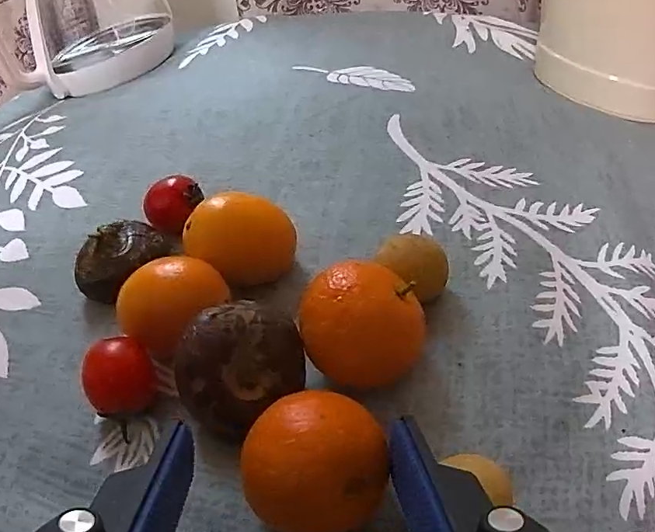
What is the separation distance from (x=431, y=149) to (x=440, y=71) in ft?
0.42

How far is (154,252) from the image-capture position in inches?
7.69

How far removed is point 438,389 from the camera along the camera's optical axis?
14.9 cm

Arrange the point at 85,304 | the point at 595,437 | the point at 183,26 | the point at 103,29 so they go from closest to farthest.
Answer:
the point at 595,437
the point at 85,304
the point at 103,29
the point at 183,26

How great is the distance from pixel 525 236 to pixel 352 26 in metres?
0.35

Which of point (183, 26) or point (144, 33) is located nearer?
point (144, 33)

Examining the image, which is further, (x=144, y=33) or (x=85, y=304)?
(x=144, y=33)

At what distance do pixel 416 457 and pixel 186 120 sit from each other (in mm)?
292

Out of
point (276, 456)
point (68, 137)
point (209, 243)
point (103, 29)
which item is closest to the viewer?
point (276, 456)

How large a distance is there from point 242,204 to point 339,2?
48.5cm

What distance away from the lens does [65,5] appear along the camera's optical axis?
0.39 meters

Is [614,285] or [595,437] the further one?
[614,285]

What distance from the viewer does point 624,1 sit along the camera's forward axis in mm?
244

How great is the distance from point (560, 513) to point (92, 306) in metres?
0.20

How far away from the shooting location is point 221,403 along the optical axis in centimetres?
13.3

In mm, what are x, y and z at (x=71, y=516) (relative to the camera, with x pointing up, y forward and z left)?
(-44, 67, 45)

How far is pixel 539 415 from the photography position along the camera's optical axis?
0.14m

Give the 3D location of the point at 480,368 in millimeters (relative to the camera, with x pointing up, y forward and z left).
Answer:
(-34, 153, -52)

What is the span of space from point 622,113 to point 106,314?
1.161 ft

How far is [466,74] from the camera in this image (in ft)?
1.11

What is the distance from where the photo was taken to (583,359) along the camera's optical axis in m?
0.15

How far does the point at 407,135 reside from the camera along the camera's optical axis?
0.876 ft

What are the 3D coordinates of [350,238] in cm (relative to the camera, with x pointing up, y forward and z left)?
(1.2, 20.8, -1.0)
